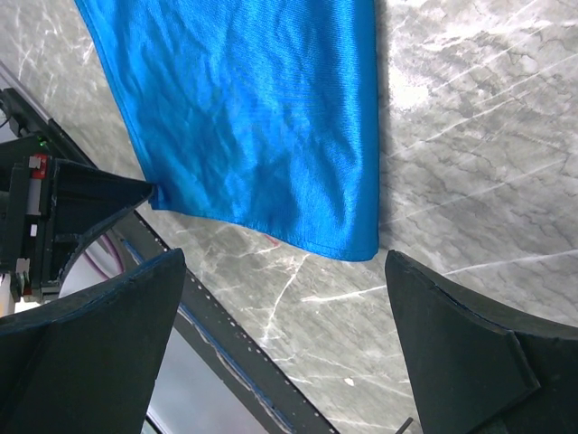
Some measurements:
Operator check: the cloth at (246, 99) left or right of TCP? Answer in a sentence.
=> To bring the tool in line with the cloth at (246, 99), nudge it left.
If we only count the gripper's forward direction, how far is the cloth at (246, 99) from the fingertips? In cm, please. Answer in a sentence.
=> Ignoring sideways offset, the cloth at (246, 99) is ahead of the fingertips along the gripper's pointing direction by 12.2 cm.
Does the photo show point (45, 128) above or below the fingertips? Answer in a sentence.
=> Point (45, 128) appears above the fingertips in the photo.
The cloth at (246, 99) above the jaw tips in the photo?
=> Yes.
